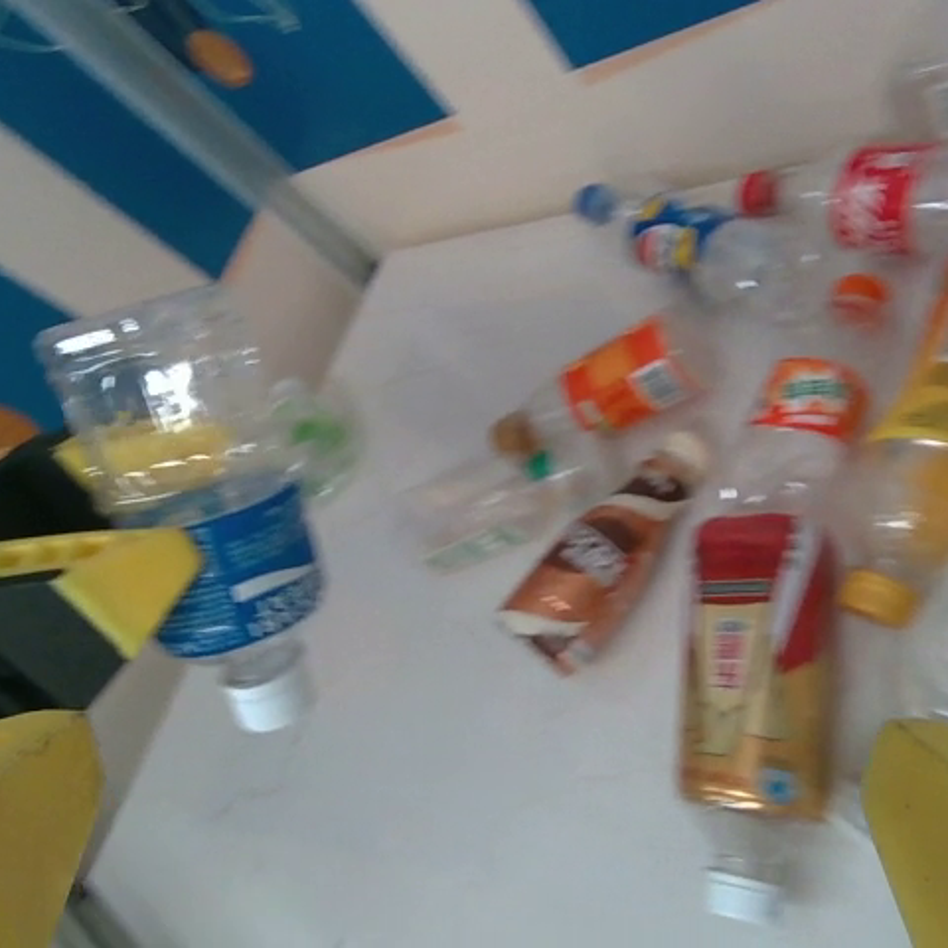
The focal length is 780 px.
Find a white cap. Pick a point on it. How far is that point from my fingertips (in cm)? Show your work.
Where the fingertips would meet: pixel (481, 751), depth: about 9.4 cm
White cap: pixel (735, 897), depth: about 32.8 cm
Ahead = object depth - fingertip depth = 32.8 - 9.4 = 23.4 cm
Right of the fingertips: about 11.2 cm
Down from the fingertips: about 14.7 cm
Distance = sqrt(ahead^2 + right^2 + down^2) = sqrt(23.4^2 + 11.2^2 + 14.7^2) = 29.8 cm
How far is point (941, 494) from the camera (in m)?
0.350
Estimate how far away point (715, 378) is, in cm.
51.5
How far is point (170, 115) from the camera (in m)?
0.752
